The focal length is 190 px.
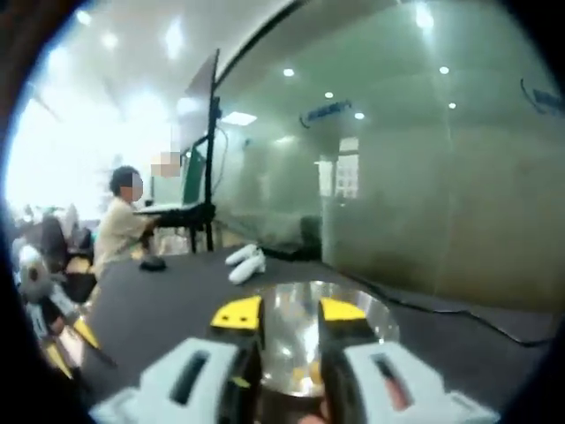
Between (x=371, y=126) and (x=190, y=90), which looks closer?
(x=371, y=126)

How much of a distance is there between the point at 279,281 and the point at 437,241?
41.9cm

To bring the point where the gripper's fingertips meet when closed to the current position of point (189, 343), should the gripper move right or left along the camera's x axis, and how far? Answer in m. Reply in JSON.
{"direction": "left", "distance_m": 0.050}

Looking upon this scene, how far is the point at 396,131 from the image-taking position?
398mm

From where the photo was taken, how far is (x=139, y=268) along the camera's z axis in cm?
42.9

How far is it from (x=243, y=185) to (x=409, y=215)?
2.982 ft

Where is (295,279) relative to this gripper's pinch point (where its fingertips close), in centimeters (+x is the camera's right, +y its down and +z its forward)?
(0.4, 12.6, 36.3)

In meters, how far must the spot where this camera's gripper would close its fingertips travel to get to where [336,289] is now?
0.160

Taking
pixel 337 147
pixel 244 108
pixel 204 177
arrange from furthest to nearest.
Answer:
pixel 244 108 > pixel 204 177 > pixel 337 147

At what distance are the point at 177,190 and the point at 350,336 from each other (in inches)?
154.48

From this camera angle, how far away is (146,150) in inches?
105.84

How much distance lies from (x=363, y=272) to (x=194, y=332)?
482 mm

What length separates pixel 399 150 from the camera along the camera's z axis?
1.320ft

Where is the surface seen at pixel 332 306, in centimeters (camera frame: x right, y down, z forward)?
(2.3, 5.0, 9.0)

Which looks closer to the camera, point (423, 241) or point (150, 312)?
point (150, 312)

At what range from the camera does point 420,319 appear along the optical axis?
0.256 metres

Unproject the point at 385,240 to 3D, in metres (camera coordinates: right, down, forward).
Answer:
(0.262, 0.074, 0.461)

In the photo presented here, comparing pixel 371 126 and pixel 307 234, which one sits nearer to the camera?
pixel 371 126

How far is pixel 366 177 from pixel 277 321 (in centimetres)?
43.7

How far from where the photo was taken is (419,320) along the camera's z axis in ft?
0.837

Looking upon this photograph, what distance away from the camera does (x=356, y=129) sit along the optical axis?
1.632ft

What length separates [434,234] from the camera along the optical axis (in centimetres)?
34.4

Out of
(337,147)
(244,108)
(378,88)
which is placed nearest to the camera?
(378,88)

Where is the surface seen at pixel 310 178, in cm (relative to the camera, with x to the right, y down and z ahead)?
(7.5, -12.8, 67.1)

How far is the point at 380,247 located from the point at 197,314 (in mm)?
481

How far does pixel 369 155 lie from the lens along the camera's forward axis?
0.476 m

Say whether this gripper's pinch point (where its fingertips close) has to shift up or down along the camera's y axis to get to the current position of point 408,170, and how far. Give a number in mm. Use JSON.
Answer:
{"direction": "up", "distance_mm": 165}
